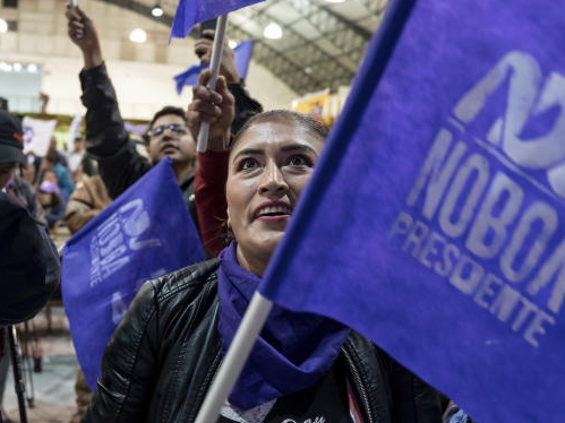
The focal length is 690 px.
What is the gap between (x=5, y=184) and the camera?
3.37 meters

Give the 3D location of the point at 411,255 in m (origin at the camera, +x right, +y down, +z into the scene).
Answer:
(0.16, 0.05, 0.89)

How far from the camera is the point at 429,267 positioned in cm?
89

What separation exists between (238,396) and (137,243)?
1177 millimetres

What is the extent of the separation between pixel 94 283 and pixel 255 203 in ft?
3.63

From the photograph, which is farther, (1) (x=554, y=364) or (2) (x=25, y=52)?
(2) (x=25, y=52)

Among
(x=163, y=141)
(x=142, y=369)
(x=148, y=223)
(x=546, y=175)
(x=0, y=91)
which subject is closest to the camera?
(x=546, y=175)

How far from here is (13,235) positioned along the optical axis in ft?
4.32

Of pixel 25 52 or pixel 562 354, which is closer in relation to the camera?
pixel 562 354

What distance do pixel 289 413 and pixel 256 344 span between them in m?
0.14

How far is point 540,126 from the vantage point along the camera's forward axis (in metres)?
0.80

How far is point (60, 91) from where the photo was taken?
24049 millimetres

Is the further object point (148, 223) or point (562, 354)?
point (148, 223)

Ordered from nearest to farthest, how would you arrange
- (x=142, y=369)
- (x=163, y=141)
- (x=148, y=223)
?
(x=142, y=369)
(x=148, y=223)
(x=163, y=141)

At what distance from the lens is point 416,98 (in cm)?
84

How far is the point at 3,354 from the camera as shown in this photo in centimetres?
344

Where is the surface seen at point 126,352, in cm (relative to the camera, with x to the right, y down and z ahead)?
(-31, 28, 136)

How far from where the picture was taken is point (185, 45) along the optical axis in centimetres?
2572

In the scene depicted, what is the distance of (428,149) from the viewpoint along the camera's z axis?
0.85 meters

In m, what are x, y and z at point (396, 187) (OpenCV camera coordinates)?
(0.14, -0.03, 0.87)

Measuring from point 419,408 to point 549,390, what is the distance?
57 centimetres

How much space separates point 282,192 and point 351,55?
20220 mm

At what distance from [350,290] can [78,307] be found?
5.54ft
